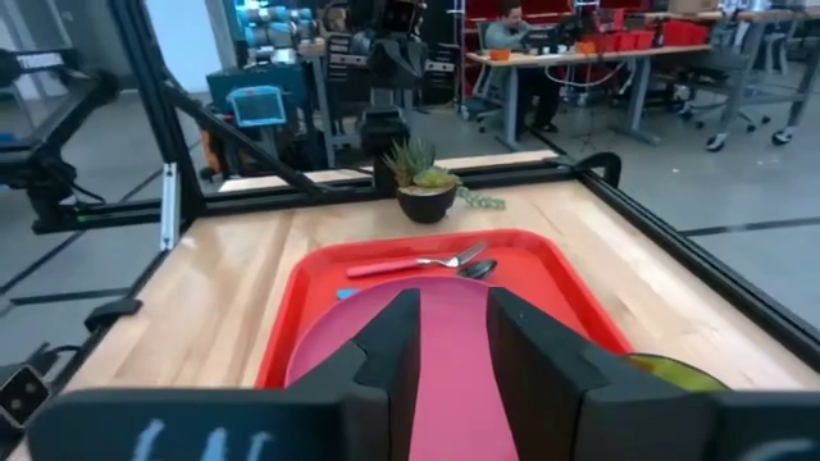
Question: Please say whether the spoon lies to the right of the robot's hand.
Answer: yes

Question: Approach-axis distance from fingertips to the spoon, please. Report lengths in m. No need to be exact.
Answer: about 0.37 m

